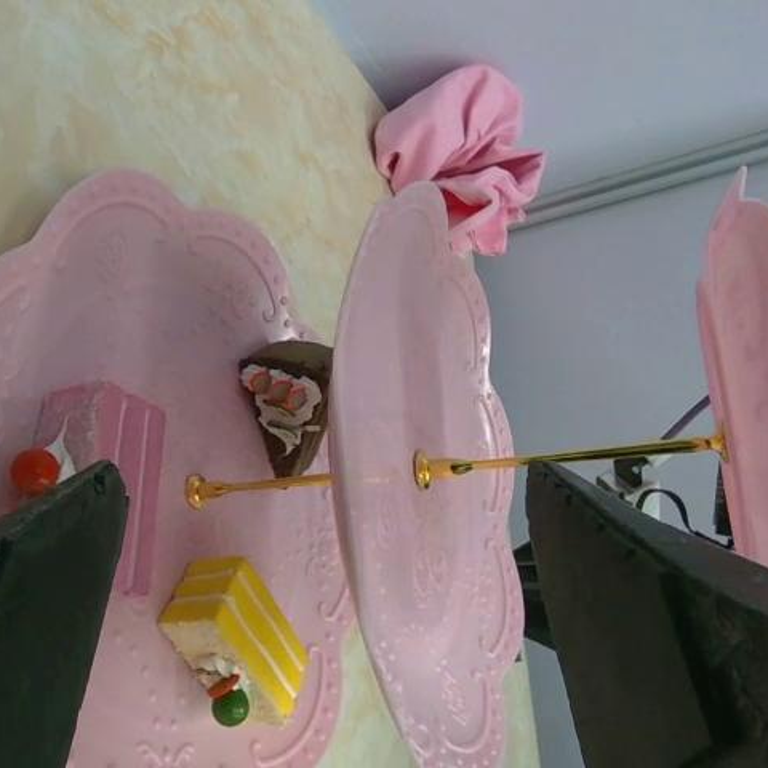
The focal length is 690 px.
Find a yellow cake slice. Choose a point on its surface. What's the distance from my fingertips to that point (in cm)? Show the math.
Where the fingertips would meet: at (323, 474), depth ≈ 14.9 cm
Yellow cake slice: at (224, 624), depth ≈ 25.2 cm
Ahead = object depth − fingertip depth = 25.2 − 14.9 = 10.3 cm
Right of the fingertips ≈ -3.6 cm
Down from the fingertips ≈ 6.9 cm
Straight-line distance = √(ahead² + right² + down²) = √(10.3² + (-3.6)² + 6.9²) = 12.9 cm
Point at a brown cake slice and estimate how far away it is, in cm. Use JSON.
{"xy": [285, 368], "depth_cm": 33.8}
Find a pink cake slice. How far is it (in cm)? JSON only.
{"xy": [116, 423], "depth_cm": 22.4}
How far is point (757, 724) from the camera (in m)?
0.069
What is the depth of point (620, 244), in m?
0.867
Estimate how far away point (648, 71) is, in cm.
69.5
